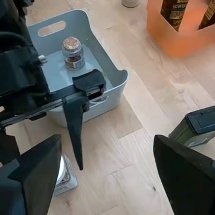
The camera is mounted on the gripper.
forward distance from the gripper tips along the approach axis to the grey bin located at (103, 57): 27.8 centimetres
